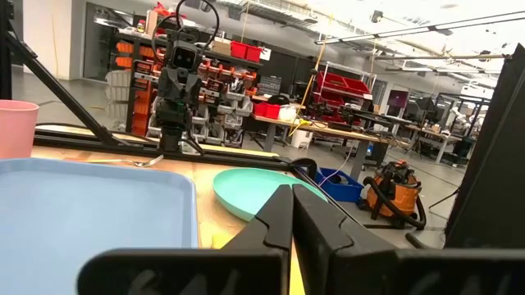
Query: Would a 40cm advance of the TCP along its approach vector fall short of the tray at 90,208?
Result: no
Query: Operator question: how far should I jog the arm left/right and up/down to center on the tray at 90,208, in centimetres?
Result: left 28.8, down 18.1
